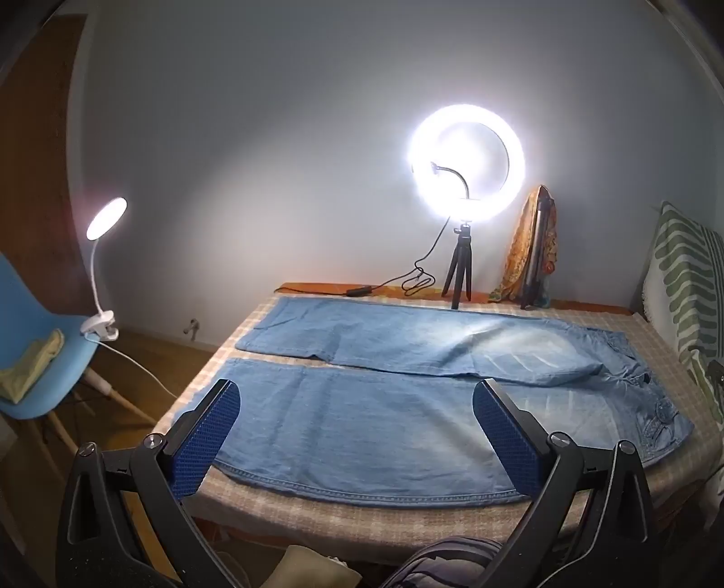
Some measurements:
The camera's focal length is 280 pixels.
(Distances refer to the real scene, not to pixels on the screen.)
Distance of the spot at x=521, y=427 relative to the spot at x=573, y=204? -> 70.4 cm
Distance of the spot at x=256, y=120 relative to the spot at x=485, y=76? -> 58.4 cm
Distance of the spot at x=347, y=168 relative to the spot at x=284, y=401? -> 53.3 cm
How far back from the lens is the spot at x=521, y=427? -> 7.1 cm
